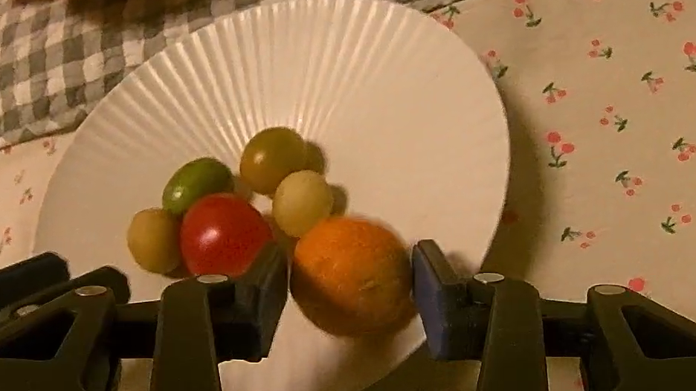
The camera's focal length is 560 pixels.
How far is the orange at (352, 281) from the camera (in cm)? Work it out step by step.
Actual size ≈ 3.0 cm
Edges: (349, 216), (355, 339)
Apparent size = √((355 − 349)² + (339 − 216)²) = 123 px
Depth = focal length × actual size / apparent size = 560 × 3.0 / 123 = 13.7 cm
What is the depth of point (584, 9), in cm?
25.7
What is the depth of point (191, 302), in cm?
8.8
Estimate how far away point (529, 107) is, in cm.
24.7
